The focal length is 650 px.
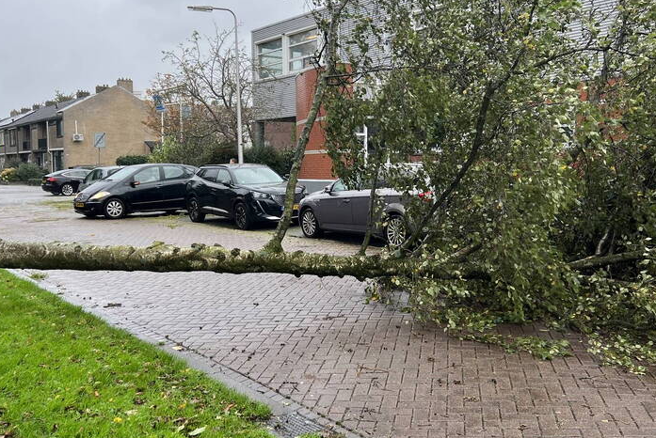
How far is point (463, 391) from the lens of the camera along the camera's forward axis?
4602mm

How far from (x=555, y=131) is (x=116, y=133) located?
211ft

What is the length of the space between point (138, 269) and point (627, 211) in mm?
4613

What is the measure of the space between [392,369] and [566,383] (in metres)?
1.28

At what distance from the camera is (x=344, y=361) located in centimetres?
533

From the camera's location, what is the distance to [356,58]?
653cm

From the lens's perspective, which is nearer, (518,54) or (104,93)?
(518,54)

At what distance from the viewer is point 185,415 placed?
405 centimetres

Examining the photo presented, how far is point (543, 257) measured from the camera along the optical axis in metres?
5.42

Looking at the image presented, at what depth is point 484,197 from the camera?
5512 millimetres

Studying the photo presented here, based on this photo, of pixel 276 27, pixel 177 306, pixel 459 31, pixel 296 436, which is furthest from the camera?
pixel 276 27

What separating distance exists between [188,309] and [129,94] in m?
63.4

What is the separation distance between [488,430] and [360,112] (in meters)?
3.53

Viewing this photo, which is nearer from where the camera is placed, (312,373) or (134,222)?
(312,373)

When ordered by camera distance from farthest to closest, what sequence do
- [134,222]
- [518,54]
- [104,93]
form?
[104,93] > [134,222] > [518,54]

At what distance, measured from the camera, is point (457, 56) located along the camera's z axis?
5.81m

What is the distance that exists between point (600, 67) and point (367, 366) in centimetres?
368

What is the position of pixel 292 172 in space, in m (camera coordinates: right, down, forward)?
(-0.35, -0.46, 6.43)

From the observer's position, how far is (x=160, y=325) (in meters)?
6.55

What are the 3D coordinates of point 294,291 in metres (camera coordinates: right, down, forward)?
(-0.43, 0.93, 8.29)

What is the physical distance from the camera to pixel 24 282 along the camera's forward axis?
834 centimetres

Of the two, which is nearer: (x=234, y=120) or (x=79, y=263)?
(x=79, y=263)

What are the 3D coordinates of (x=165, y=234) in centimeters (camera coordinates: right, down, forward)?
(-364, 35, 1459)
